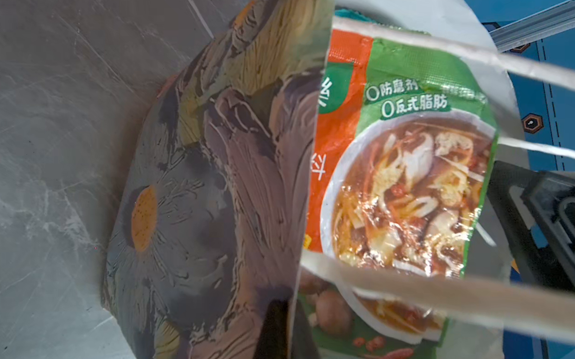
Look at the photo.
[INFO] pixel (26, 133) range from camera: 25.3 cm
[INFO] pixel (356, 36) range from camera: 14.3 cm
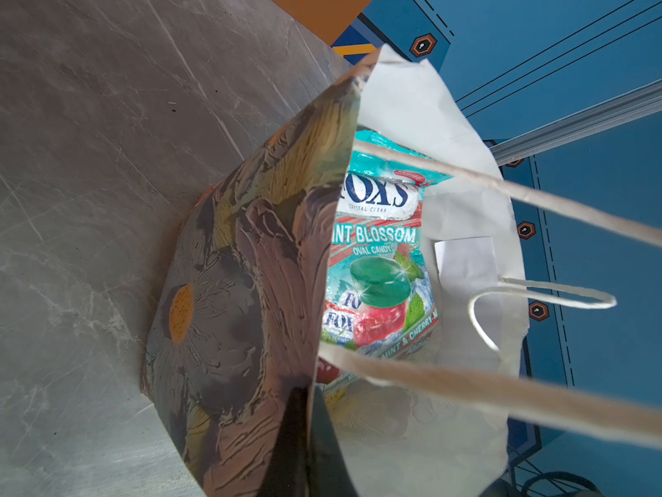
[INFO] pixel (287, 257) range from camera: 9.9 cm
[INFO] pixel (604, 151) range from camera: 69.9 cm
